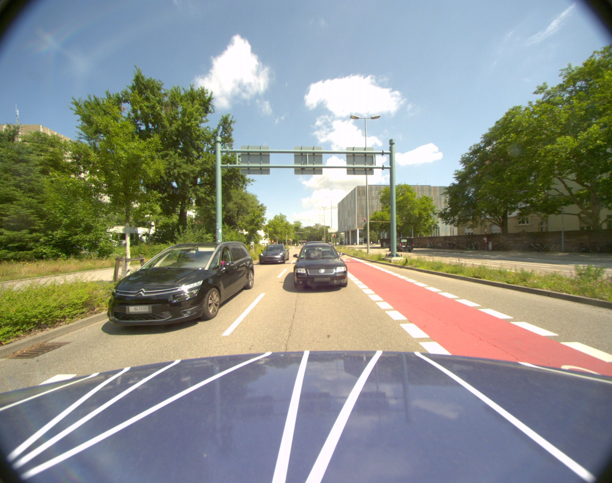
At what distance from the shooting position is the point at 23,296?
4.26m

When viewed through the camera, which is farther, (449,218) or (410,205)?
(410,205)

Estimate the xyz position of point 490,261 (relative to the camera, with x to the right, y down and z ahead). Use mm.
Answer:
(14586, 1404, 17088)

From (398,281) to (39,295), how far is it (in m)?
9.66

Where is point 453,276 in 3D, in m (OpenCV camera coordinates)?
(5.57, 1.22, 8.17)

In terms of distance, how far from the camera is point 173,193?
22118 millimetres

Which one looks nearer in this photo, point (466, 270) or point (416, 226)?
point (466, 270)

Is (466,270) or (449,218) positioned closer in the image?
(466,270)

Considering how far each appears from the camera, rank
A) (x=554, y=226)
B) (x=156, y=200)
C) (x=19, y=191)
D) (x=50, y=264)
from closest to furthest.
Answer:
(x=156, y=200) < (x=50, y=264) < (x=19, y=191) < (x=554, y=226)

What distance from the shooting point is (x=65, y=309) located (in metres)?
4.26

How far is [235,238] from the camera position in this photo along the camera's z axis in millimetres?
31838

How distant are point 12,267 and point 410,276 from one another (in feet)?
64.3

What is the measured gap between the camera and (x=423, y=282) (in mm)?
7728

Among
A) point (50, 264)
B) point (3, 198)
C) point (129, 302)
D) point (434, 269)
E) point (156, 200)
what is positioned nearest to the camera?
point (129, 302)

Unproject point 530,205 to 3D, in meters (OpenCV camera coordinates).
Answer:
(25.67, -4.40, 24.75)

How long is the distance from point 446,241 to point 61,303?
4361 cm

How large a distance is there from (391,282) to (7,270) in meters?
16.3

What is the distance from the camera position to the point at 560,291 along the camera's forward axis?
210 inches

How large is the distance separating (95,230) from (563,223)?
49010mm

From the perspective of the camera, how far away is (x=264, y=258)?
49.1 ft

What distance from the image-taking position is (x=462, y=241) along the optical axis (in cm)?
3378

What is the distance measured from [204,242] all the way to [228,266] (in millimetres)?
18709

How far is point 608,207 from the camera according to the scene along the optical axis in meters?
22.5
